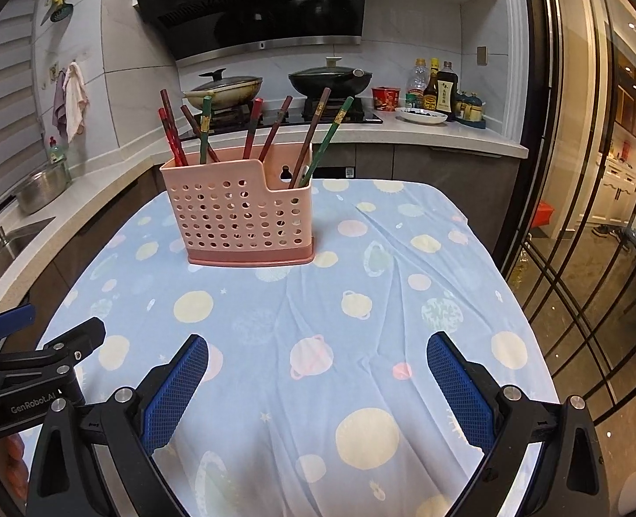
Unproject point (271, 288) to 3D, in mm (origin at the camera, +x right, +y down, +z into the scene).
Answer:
(-56, 36, 321)

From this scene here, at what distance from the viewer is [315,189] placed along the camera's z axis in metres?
0.518

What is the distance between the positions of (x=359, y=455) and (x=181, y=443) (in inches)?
5.94

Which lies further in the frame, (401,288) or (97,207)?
(97,207)

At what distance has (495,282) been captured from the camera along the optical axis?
0.310 meters

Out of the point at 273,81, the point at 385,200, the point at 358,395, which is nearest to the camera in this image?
the point at 358,395

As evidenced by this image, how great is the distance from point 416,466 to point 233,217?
1.055ft

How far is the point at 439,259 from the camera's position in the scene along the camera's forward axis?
0.352 meters

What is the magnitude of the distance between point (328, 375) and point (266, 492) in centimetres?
12.1

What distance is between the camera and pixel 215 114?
37.47 inches

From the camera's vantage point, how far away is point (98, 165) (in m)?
0.731

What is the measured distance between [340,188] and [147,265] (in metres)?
0.375

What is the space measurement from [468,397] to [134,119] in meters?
1.185

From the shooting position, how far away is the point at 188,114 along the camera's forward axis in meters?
0.288

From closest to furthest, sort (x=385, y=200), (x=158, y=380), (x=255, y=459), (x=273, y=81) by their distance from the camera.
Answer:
(x=158, y=380) → (x=255, y=459) → (x=385, y=200) → (x=273, y=81)

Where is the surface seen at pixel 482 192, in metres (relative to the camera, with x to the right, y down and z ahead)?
(0.596, -0.241, 0.836)

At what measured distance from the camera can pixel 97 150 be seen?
2.312 feet

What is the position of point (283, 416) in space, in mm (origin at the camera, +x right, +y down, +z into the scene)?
(-29, 133, 199)

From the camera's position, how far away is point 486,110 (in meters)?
0.886

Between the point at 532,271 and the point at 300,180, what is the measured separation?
105.1cm

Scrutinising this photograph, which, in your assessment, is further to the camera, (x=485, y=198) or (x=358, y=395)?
(x=485, y=198)

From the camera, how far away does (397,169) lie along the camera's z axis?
803 mm

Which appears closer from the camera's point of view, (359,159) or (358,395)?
(358,395)
